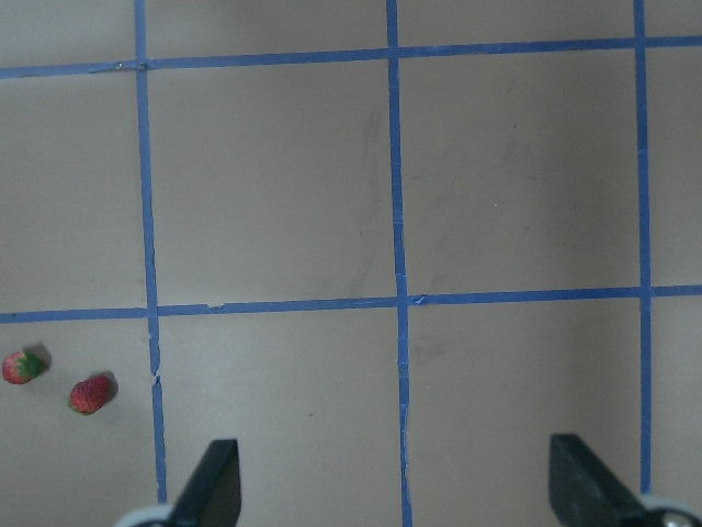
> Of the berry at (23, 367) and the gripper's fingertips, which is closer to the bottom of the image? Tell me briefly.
The gripper's fingertips are nearer the bottom of the image than the berry at (23, 367).
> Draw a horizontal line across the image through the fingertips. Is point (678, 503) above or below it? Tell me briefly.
In the image, point (678, 503) is below the fingertips.
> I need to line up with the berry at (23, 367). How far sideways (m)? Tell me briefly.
Probably 0.322 metres to the left.
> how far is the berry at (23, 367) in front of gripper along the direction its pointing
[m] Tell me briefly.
That'd be 0.304 metres.
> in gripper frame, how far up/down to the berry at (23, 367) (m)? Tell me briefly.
Shift 0.070 metres down.
